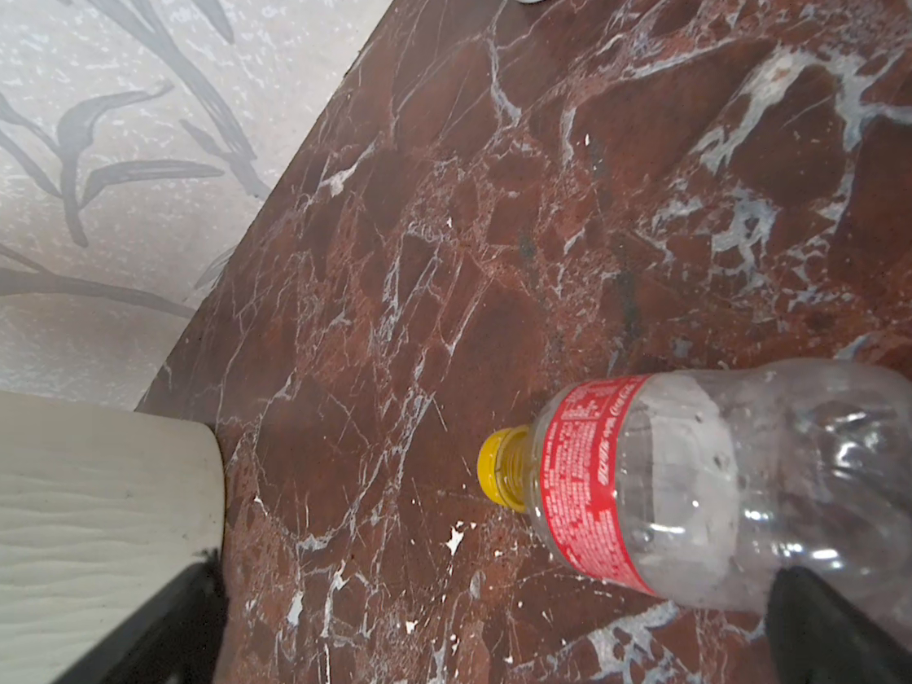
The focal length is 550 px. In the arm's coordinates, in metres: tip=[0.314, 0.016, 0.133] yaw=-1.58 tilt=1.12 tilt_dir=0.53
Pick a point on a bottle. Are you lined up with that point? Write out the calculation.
Bottle: at (690, 480)
Spot straight below the gripper: (678, 570)
Gap right in the picture ≈ 0.010 m
Gap up in the picture ≈ 0.019 m
Picture right, in the arm's axes = (cos(yaw), sin(yaw)) = (cos(-1.58), sin(-1.58)) = (-0.009, -1.000)
Picture up, in the arm's axes = (-sin(yaw), cos(yaw)) = (1.000, -0.009)
Move = gap right × picture right + gap up × picture up = 0.010 × (-0.009, -1.000) + 0.019 × (1.000, -0.009) = (0.019, -0.010) m
Target = tip + move = (0.314, 0.016) + (0.019, -0.010) = (0.333, 0.006) m
Length of the move = √(0.019² + (-0.010)²) = 0.021 m
Lined up (within 0.02 m)? 0.021 ≥ 0.02, so no
